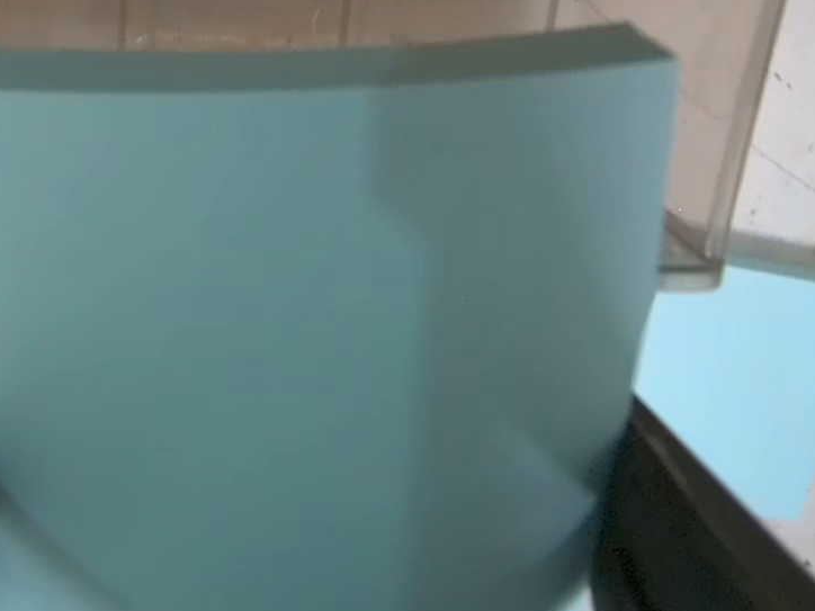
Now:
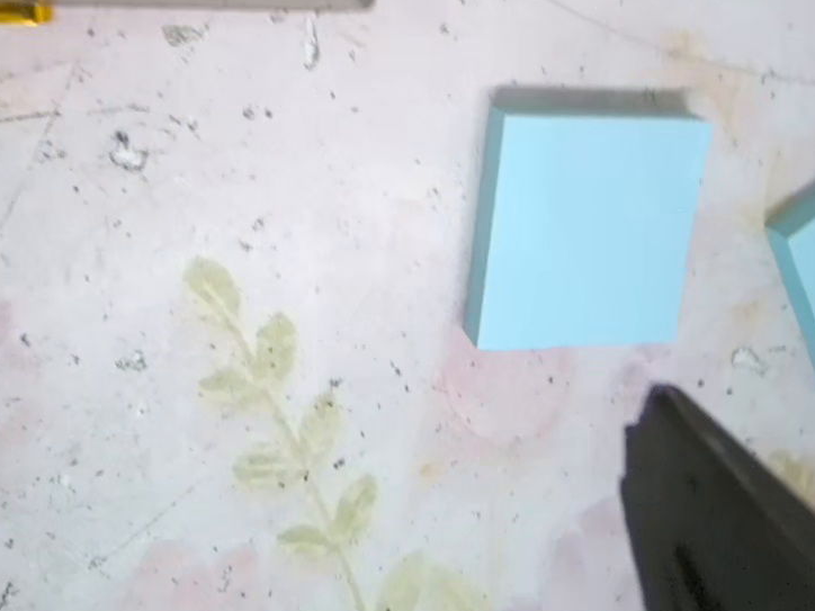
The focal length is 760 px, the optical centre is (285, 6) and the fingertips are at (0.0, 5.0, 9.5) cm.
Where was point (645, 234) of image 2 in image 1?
[789, 405]
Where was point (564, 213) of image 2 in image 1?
[706, 366]
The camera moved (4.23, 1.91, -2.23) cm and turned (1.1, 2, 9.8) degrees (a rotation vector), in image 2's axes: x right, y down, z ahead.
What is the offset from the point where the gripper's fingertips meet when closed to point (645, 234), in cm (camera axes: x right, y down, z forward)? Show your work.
Match in image 1: (789, 405)
Lens distortion: small
Without the rotation = (789, 405) rotated by (-1.1, -2, -9.8) degrees = (816, 326)
Parallax in x = 816 - 645 = 171 px
Pixels from centre = 816 - 285 = 531 px
Depth = (focal length × move right - pixels from centre × move ahead) / parallax = (760 × 4.23 - 531 × (-2.23)) / 171 = (3214.8 - (-1184.13)) / 171 = 4398.93 / 171 = 25.7 cm
Right of the camera ≈ 12.2 cm
Down from the camera ≈ 7.2 cm
Offset = (right, down, depth) - fingertips = (12.2, 7.2, 25.7) - (0.0, 5.0, 9.5) = (12.2, 2.2, 16.2) cm
If I closed now, would that point be between the fingertips? no
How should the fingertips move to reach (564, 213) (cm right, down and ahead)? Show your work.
Match in image 1: (706, 366)
Lens distortion: small
Without the rotation = (706, 366) rotated by (-1.1, -2, -9.8) degrees = (731, 302)
Parallax in x = 731 - 564 = 167 px
Pixels from centre = 731 - 285 = 446 px
Depth = (focal length × move right - pixels from centre × move ahead) / parallax = (760 × 4.23 - 446 × (-2.23)) / 167 = (3214.8 - (-994.58)) / 167 = 4209.38 / 167 = 25.2 cm
Right of the camera ≈ 9.2 cm
Down from the camera ≈ 6.4 cm
Offset = (right, down, depth) - fingertips = (9.2, 6.4, 25.2) - (0.0, 5.0, 9.5) = (9.2, 1.4, 15.7) cm
If I closed now, would that point be between the fingertips? no
